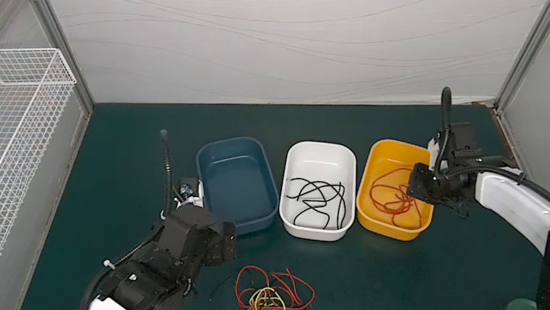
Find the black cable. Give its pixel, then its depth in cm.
(315, 195), 104.2 cm
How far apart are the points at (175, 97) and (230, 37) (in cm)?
26.1
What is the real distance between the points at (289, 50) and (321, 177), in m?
0.339
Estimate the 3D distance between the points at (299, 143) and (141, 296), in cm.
60.1
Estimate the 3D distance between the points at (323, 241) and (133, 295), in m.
0.515
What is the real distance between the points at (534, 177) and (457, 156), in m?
0.533
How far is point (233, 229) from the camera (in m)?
0.724
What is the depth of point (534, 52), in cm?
111.1
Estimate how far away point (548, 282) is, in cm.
50.6
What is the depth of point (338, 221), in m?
0.951
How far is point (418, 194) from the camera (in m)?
0.853
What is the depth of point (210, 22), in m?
1.071
